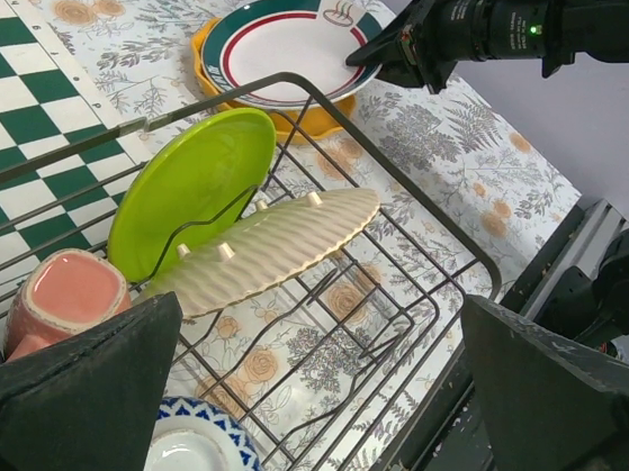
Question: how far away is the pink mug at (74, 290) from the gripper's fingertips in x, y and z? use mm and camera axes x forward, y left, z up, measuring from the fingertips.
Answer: (88, 121, -4)

